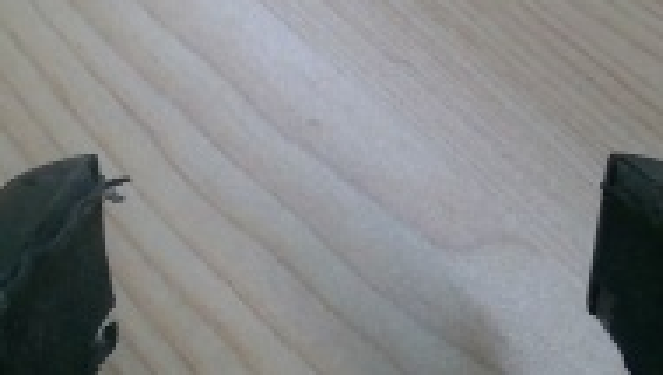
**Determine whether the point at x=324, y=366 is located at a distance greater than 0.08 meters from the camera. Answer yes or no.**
Yes.

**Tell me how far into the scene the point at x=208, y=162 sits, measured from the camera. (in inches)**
6.5 inches.

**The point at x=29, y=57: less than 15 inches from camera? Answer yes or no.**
Yes.

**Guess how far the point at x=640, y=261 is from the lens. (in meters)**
0.090 meters.

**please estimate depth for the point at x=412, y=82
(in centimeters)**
16.9 centimeters.

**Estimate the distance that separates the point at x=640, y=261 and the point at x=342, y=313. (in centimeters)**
7.4 centimeters.

